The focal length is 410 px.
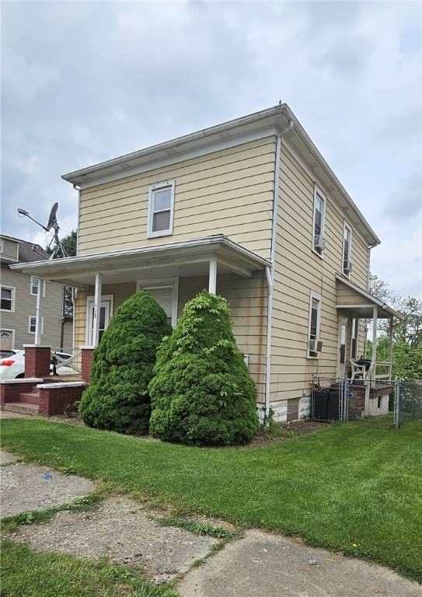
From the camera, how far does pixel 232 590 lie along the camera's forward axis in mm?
2516

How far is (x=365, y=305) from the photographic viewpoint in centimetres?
1180

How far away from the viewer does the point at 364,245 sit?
16344 mm

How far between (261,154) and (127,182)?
405 cm

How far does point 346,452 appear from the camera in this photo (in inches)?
255

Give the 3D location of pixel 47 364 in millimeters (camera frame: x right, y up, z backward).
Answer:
(-4065, -1628, -10188)

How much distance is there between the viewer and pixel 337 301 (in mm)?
12781

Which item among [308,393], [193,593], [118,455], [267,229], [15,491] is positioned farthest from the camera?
[308,393]

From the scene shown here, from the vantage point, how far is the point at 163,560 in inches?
112

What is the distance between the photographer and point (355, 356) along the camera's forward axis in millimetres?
14734

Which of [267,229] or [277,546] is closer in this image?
[277,546]

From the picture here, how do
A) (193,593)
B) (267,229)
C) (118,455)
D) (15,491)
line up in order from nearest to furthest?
(193,593) < (15,491) < (118,455) < (267,229)

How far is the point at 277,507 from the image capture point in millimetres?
3760

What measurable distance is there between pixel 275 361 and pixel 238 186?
3909 millimetres

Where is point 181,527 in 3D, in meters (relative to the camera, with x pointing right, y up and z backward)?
(-0.24, -1.88, -3.37)

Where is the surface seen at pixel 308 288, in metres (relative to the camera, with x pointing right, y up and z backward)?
(2.52, 0.27, -10.67)

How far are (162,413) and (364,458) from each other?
10.3 feet

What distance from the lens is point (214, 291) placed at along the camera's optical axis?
24.1ft

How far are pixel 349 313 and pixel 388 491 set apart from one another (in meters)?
9.80

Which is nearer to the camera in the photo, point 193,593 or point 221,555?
point 193,593

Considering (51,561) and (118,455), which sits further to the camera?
(118,455)

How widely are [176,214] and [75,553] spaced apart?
813 cm

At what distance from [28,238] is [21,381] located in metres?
25.0
